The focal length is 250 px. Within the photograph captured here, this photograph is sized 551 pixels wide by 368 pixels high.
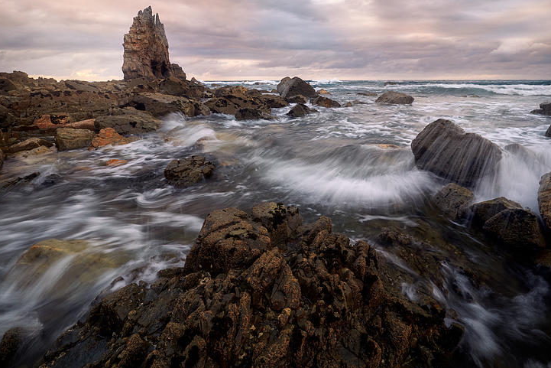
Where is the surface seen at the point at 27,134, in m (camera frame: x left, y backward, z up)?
(10.36, -10.93, 2.15)

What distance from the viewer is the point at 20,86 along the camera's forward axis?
77.1 ft

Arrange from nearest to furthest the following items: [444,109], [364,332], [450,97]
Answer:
1. [364,332]
2. [444,109]
3. [450,97]

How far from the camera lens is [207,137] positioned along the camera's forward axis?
11.5 m

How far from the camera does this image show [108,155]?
9307mm

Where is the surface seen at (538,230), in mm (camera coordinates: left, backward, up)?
(-4139, -3644, -726)

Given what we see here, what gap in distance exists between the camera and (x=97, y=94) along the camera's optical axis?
19.8m

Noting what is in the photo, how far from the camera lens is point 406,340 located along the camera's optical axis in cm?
220

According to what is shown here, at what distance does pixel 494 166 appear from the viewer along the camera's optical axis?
228 inches

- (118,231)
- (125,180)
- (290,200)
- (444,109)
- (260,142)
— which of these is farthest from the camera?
(444,109)

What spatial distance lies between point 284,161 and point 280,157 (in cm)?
33

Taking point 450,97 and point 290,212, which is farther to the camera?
point 450,97

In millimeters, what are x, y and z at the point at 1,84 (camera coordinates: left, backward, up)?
(22432, -21253, 8295)

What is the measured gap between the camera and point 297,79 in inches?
1096

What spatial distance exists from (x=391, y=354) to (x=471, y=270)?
7.58 feet

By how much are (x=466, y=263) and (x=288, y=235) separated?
109 inches

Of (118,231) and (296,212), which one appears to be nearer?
(296,212)

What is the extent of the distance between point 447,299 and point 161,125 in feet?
46.4

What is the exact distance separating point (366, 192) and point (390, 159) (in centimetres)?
259

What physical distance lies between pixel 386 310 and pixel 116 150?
10.7 m

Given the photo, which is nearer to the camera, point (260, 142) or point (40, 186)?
point (40, 186)

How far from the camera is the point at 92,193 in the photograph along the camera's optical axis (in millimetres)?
6481

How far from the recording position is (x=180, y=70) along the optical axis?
48.2 m
